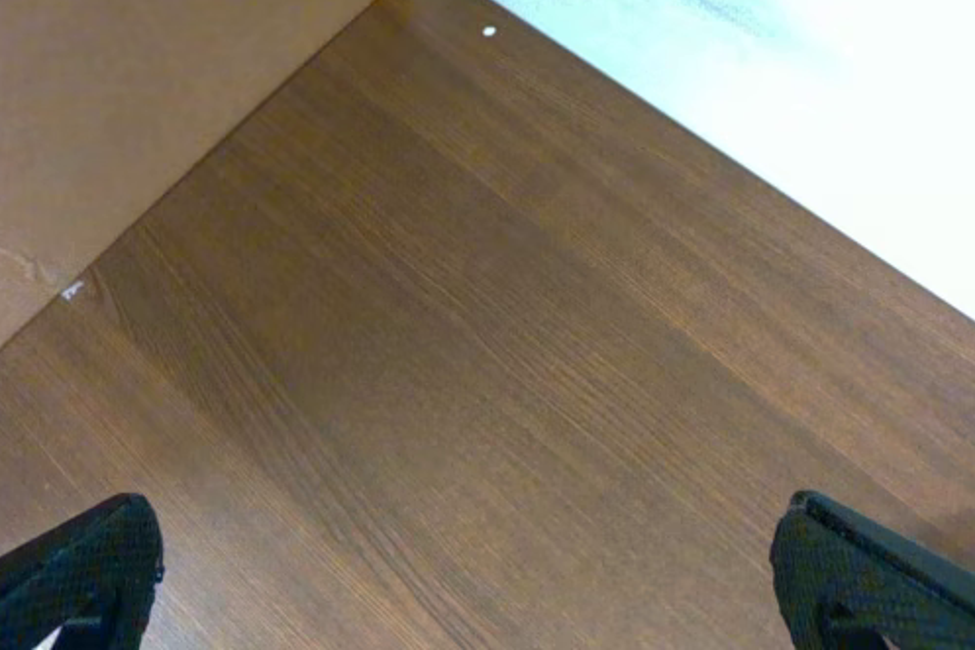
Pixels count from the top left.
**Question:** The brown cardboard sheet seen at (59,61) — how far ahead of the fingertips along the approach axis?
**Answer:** ~34 cm

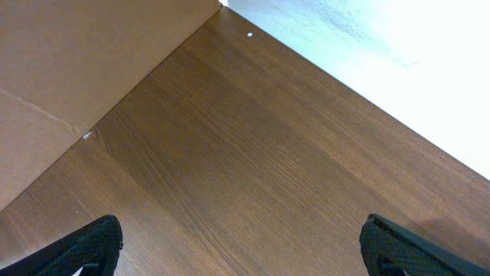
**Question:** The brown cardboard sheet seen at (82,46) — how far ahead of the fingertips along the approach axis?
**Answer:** ~34 cm

